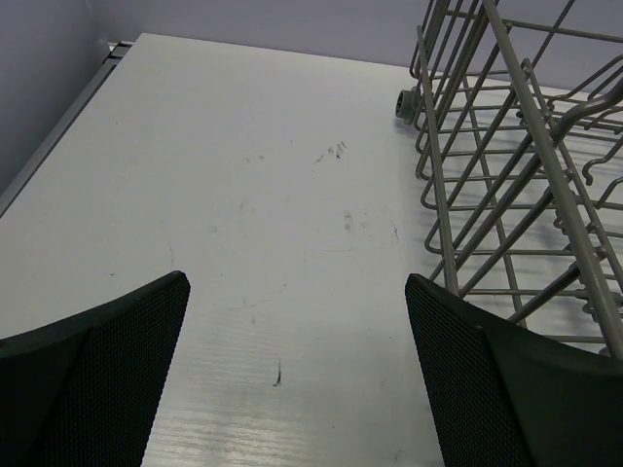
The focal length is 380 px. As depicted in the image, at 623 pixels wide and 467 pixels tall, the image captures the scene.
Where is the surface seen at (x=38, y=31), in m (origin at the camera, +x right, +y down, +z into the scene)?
(-0.260, -0.196, 0.361)

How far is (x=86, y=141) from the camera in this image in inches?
13.38

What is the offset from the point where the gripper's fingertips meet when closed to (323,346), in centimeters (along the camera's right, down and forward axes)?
(1.5, 5.3, 9.4)

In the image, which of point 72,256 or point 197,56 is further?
point 197,56

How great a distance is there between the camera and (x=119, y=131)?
352 mm

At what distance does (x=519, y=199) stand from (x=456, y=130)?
0.104m

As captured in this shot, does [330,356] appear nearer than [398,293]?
Yes

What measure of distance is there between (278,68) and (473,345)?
419mm

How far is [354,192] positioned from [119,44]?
37.0 cm

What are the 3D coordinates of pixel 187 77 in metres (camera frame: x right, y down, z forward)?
(-0.134, -0.173, 0.413)

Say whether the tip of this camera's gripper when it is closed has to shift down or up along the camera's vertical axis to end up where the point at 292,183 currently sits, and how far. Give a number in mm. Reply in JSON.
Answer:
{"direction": "up", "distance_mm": 63}

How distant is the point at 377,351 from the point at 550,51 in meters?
0.418

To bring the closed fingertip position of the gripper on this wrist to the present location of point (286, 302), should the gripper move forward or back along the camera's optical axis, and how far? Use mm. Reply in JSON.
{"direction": "forward", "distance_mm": 111}

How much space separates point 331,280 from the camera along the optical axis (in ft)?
0.898

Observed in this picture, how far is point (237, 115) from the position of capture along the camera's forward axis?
1.248ft

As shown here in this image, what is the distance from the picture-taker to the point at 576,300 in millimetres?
280

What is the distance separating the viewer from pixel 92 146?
337mm

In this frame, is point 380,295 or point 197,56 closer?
point 380,295

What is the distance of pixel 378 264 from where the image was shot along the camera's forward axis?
0.939ft

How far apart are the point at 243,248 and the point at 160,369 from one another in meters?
0.164

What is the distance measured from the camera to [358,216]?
313 mm

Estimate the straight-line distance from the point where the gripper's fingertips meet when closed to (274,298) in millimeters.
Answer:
117

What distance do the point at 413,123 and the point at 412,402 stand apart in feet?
0.855

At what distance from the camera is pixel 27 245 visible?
27.0 centimetres

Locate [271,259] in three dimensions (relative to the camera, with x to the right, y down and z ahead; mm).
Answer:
(-29, 17, 280)

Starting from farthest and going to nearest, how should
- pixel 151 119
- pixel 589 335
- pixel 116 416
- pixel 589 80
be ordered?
pixel 589 80, pixel 151 119, pixel 589 335, pixel 116 416

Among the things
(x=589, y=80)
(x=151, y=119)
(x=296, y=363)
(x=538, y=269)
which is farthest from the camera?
(x=589, y=80)
